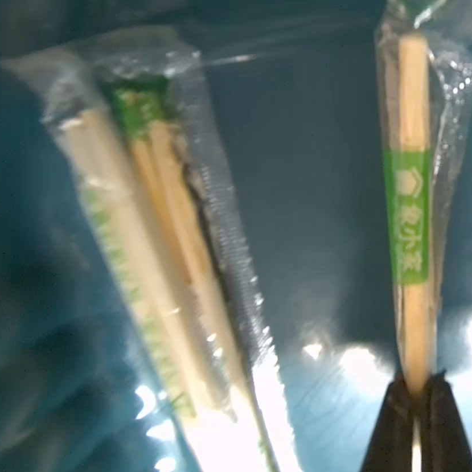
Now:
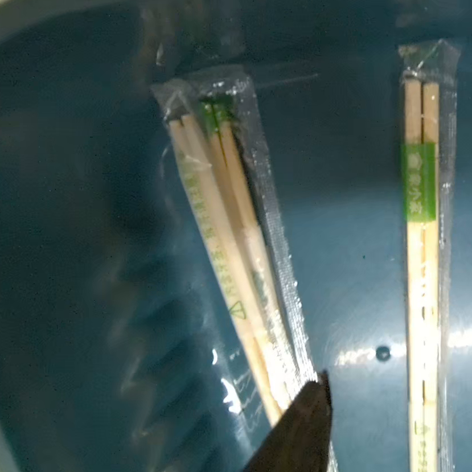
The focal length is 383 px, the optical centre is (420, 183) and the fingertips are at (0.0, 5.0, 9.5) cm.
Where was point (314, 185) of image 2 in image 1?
[302, 216]
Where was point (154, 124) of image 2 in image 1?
[33, 125]
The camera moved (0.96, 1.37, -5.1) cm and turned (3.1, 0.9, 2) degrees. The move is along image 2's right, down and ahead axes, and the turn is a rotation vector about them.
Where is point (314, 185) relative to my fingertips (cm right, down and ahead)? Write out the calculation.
In image 1: (302, 216)
Lens distortion: small
Without the rotation = (302, 216) rotated by (-3.1, -0.9, -2) degrees = (296, 241)
Parallax in y = 241 − 185 = 56 px
Pixels from centre = 241 − 183 = 58 px
Depth = (focal length × move down − pixels from centre × move ahead) ÷ parallax = (383 × 1.37 − 58 × (-5.1)) ÷ 56 = (524.71 − (-295.8)) ÷ 56 = 820.51 ÷ 56 = 14.7 cm
Right of the camera = (x − centre x) × depth ÷ focal length = (314 − 420) × 14.7 ÷ 383 = -4.1 cm
Down from the camera = (y − centre y) × depth ÷ focal length = (185 − 183) × 14.7 ÷ 383 = 0.1 cm
Offset = (right, down, depth) − fingertips = (-4.1, 0.1, 14.7) − (0.0, 5.0, 9.5) = (-4.1, -4.9, 5.2) cm
Between the fingers? no
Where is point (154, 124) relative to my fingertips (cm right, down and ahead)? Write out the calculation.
In image 1: (33, 125)
Lens distortion: small
Without the rotation = (33, 125) rotated by (-3.1, -0.9, -2) degrees = (21, 159)
Parallax in x = 21 − 154 = -133 px
Pixels from centre = 21 − 420 = -399 px
Depth = (focal length × move right − pixels from centre × move ahead) ÷ parallax = (383 × 0.96 − (-399) × (-5.1)) ÷ (-133) = (367.68 − 2034.9) ÷ (-133) = -1667.22 ÷ (-133) = 12.5 cm
Right of the camera = (x − centre x) × depth ÷ focal length = (154 − 420) × 12.5 ÷ 383 = -8.7 cm
Down from the camera = (y − centre y) × depth ÷ focal length = (124 − 183) × 12.5 ÷ 383 = -1.9 cm
Offset = (right, down, depth) − fingertips = (-8.7, -1.9, 12.5) − (0.0, 5.0, 9.5) = (-8.7, -6.9, 3.0) cm
Between the fingers? no
